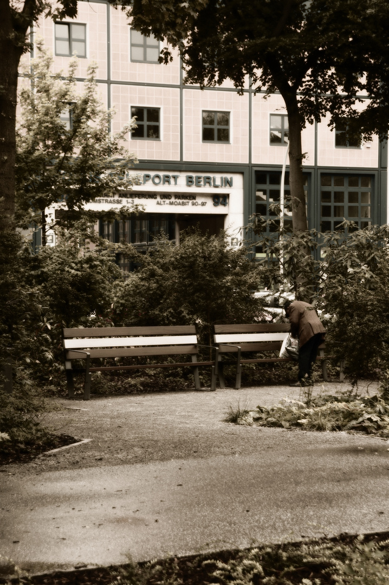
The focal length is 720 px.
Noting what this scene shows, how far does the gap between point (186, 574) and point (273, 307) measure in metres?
10.4

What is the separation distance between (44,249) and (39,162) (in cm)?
679

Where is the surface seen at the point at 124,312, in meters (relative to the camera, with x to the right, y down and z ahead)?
(-1.22, 0.35, 12.59)

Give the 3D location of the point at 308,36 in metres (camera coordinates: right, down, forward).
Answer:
(2.08, -4.70, 13.23)

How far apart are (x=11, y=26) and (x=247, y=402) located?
5.65 meters

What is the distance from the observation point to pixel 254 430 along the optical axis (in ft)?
23.3

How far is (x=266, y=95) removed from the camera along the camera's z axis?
15.7 meters

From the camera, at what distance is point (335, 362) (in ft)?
26.6

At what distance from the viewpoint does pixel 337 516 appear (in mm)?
4324

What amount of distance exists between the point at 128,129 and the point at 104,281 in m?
10.0

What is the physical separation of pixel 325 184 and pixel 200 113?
7.86 metres

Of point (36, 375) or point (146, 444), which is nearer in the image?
point (146, 444)

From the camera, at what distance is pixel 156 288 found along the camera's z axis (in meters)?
12.1

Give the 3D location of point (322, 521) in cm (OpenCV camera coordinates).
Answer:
(75, 134, 423)

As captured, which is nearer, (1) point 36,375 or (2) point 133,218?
(1) point 36,375

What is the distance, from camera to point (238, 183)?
36.3 meters

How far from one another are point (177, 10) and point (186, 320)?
4.79 meters

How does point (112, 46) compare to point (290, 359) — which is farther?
point (112, 46)

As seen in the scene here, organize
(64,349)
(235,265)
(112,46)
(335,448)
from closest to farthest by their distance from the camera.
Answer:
(335,448) → (64,349) → (235,265) → (112,46)

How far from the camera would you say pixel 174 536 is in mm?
4004

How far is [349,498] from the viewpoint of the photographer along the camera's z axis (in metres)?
4.69

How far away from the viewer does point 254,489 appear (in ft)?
16.1

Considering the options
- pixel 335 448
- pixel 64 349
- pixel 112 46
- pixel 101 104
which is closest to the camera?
pixel 335 448
